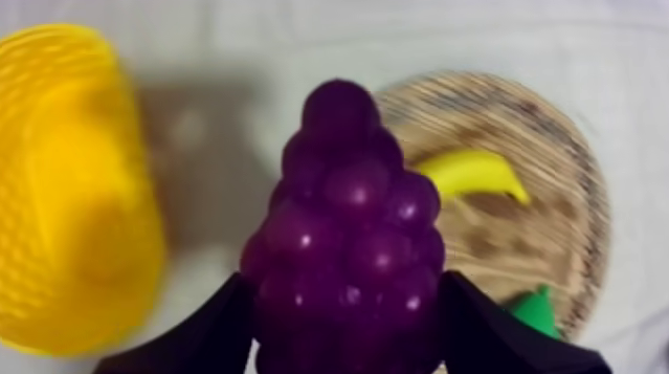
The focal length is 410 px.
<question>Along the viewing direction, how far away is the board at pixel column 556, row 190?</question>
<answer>About 0.353 m</answer>
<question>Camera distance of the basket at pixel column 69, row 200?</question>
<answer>About 0.323 m</answer>
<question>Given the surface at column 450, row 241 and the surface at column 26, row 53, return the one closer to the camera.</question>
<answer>The surface at column 26, row 53</answer>
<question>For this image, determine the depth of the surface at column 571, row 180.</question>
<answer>About 0.351 m</answer>
